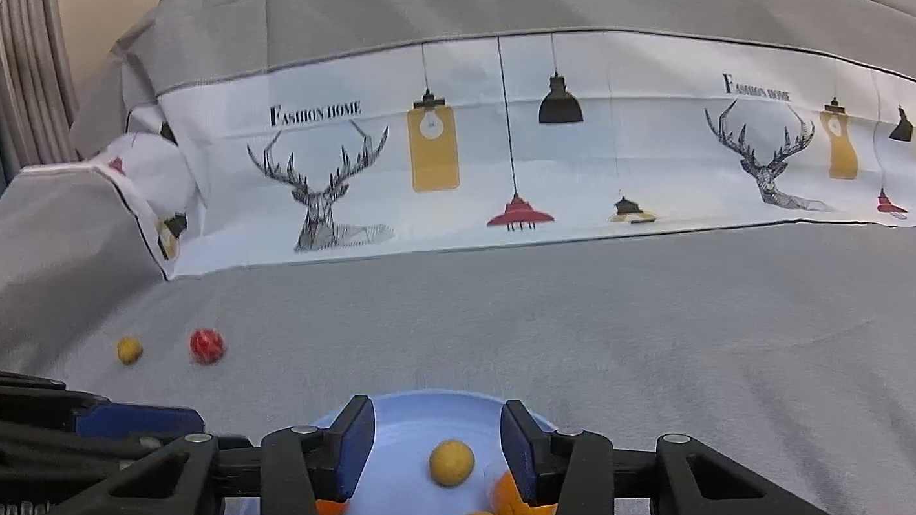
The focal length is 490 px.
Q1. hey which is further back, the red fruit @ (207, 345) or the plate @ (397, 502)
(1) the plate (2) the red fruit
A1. (2) the red fruit

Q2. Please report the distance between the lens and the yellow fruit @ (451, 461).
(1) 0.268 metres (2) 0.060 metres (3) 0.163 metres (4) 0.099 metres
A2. (1) 0.268 metres

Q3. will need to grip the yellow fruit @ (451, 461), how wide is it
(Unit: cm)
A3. 2.6 centimetres

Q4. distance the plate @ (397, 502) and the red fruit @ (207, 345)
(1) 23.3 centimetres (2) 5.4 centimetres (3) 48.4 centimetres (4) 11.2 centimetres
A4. (1) 23.3 centimetres

